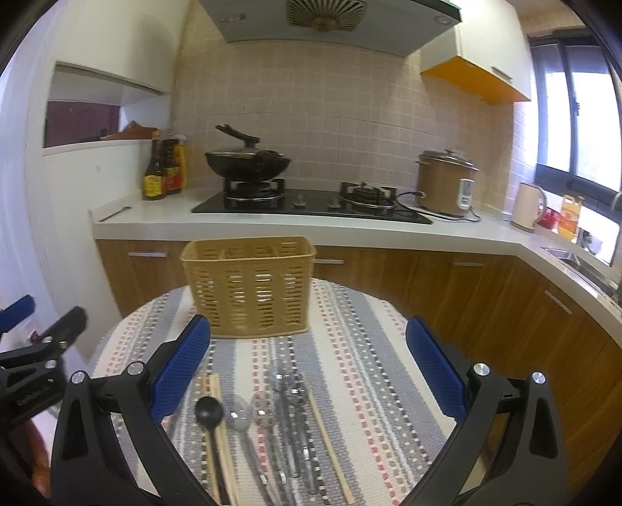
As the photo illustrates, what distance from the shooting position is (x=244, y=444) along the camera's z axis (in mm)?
201

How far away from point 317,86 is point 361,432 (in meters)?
1.198

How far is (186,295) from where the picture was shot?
1.470 ft

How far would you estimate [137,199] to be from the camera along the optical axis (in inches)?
29.43

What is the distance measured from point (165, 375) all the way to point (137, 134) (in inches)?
43.73

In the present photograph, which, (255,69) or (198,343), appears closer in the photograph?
(198,343)

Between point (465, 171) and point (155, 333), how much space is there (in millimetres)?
1066

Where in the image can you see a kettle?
(526,206)

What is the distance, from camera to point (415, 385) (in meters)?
0.282

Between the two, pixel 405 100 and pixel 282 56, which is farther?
pixel 405 100

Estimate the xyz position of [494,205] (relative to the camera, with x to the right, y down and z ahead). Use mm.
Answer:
(1078, -279, 1071)

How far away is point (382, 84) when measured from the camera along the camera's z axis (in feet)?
2.987

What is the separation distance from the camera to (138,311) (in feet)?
1.239

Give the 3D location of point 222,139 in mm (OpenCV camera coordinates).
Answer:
(-412, -534, 983)

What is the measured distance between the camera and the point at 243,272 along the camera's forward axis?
1.017ft

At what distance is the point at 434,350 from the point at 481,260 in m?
0.773

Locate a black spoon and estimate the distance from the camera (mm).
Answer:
(208,410), 216 mm

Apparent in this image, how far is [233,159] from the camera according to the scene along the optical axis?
664mm
